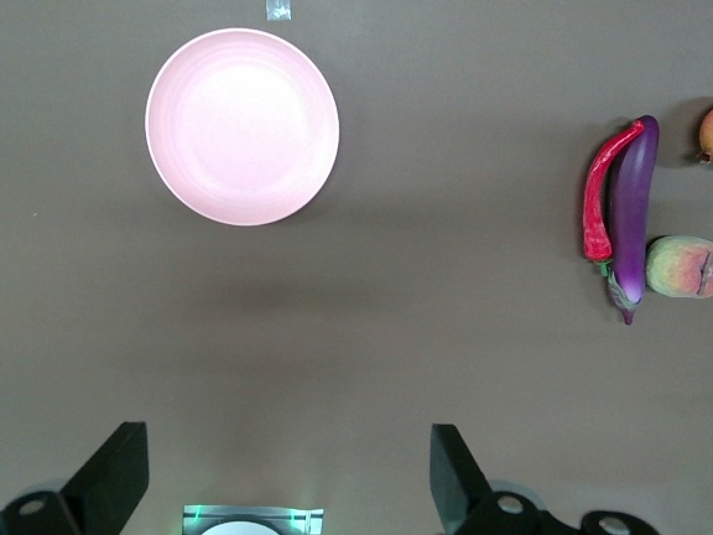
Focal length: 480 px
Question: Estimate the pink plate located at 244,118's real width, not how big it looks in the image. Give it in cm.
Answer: 19.8 cm

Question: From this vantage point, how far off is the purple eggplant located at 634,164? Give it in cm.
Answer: 51.8 cm

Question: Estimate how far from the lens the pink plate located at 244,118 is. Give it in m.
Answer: 0.511 m

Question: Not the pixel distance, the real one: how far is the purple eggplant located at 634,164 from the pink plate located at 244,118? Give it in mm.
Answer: 426 mm

